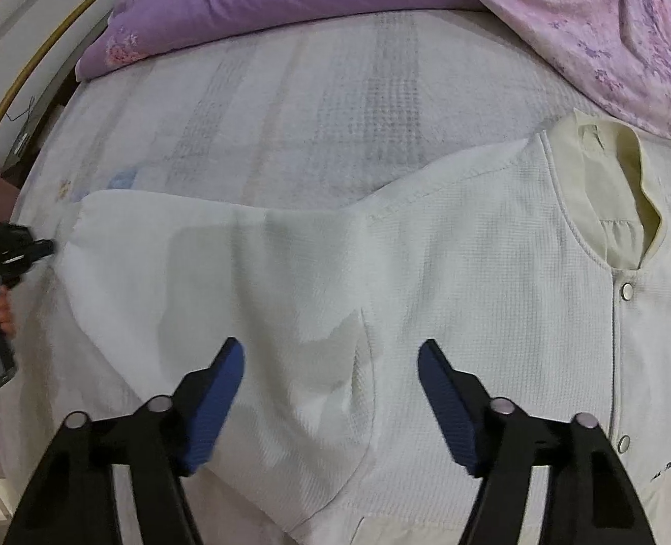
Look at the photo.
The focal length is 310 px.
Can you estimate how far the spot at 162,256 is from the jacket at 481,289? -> about 0.259 meters
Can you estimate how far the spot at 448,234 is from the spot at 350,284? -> about 0.077 meters
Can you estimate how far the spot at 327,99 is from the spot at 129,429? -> about 0.322 meters
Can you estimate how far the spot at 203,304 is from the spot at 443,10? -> about 0.469 meters
